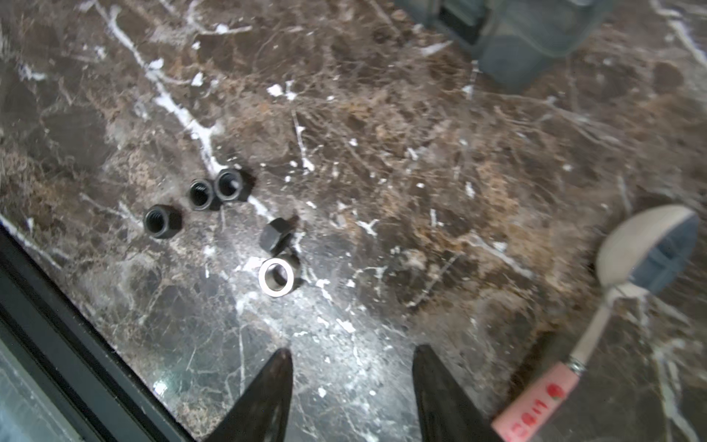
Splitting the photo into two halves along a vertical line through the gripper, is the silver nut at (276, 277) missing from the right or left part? Right
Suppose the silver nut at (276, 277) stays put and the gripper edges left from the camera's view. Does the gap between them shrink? Yes
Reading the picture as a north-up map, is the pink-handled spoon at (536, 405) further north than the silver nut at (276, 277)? No
